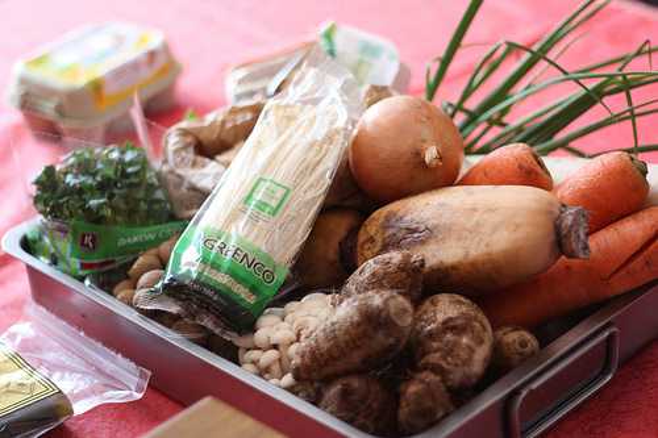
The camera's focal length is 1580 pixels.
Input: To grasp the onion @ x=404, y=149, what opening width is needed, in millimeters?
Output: Best guess: 82 mm.
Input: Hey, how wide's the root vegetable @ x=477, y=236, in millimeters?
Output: It measures about 73 mm.
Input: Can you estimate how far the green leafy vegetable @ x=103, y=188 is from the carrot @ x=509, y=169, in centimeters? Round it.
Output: My estimate is 32 cm.
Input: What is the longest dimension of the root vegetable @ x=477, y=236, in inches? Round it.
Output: I'd say 6 in.
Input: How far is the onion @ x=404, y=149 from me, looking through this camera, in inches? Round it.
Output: The camera is 45 in from the onion @ x=404, y=149.
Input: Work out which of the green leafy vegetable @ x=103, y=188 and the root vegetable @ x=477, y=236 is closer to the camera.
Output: Looks like the root vegetable.
